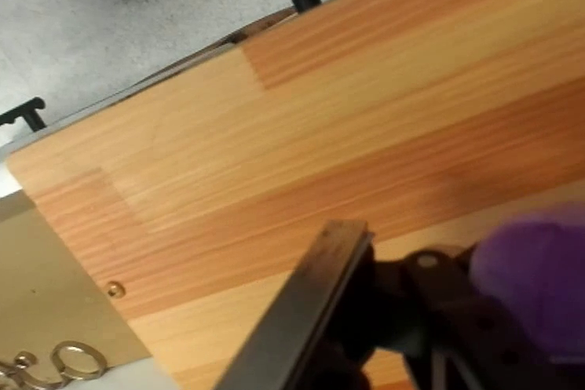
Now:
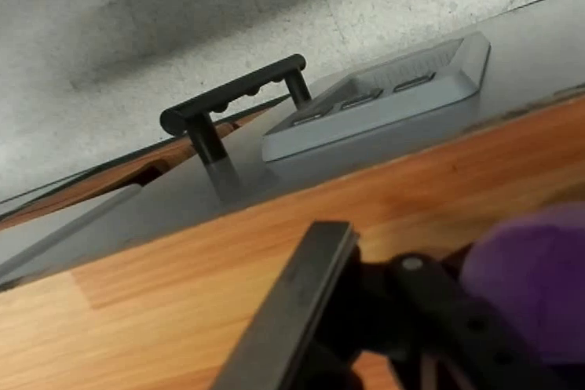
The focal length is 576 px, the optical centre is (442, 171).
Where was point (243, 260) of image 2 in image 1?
[431, 14]
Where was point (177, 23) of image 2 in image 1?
out of view
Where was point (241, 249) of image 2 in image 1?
[430, 1]
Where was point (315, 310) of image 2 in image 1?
on the gripper
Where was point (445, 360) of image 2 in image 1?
on the gripper
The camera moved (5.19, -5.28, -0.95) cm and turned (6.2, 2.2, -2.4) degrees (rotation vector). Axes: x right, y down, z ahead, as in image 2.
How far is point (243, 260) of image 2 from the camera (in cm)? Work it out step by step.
Same point in image 1: (431, 14)
Lens distortion: small
With the camera's turn undone = (431, 14) rotated by (-6.2, -2.2, 2.4) degrees = (415, 78)
Parallax in y = 78 - 260 = -182 px
Pixels from centre = 78 - 171 = -93 px
Depth = (focal length * move down - pixels from centre * move ahead) / parallax = (576 * (-5.28) - (-93) * (-0.95)) / (-182) = (-3041.28 - 88.35) / (-182) = -3129.63 / (-182) = 17.2 cm
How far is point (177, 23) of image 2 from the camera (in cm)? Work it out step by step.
Same point in image 1: out of view, so can't triangulate
Depth by eye ≈ 75.8 cm
